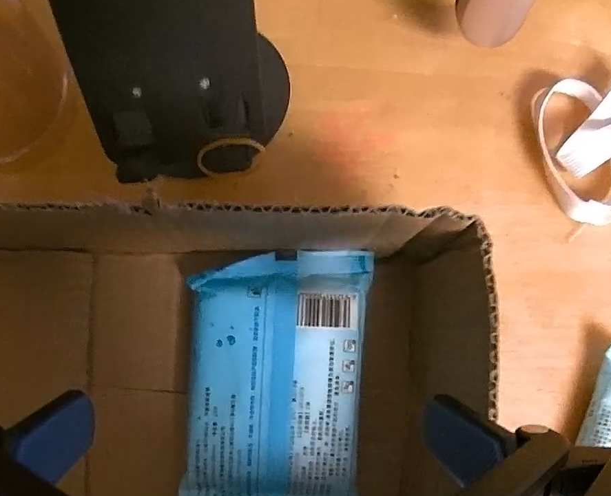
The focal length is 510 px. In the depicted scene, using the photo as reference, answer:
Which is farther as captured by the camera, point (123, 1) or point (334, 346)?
point (334, 346)

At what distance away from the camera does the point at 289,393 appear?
0.19 metres

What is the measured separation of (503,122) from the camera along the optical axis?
9.56 inches

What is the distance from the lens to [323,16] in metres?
0.25

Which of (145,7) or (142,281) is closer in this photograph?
(145,7)

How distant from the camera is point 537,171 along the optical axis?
0.785 feet

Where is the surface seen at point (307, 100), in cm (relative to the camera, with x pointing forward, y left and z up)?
(23.6, -0.2, 7.0)

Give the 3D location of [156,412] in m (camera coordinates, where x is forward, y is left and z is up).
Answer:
(0.203, 0.063, -0.070)

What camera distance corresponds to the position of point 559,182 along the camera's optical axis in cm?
22.8

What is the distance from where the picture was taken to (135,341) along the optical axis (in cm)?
20.6

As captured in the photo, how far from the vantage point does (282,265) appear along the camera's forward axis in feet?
0.66

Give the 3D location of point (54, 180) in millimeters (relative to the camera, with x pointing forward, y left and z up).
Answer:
(217, 117, 33)

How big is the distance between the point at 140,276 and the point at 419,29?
0.19 metres

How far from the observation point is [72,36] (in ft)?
0.45

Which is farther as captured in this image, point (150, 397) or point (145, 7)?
point (150, 397)

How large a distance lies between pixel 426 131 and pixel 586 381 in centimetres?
14.9

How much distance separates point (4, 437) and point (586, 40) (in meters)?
0.34

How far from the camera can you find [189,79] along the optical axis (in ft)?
0.54

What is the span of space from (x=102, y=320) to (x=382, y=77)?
17.5 centimetres

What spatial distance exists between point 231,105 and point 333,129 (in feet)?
0.23

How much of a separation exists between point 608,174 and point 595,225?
29 mm
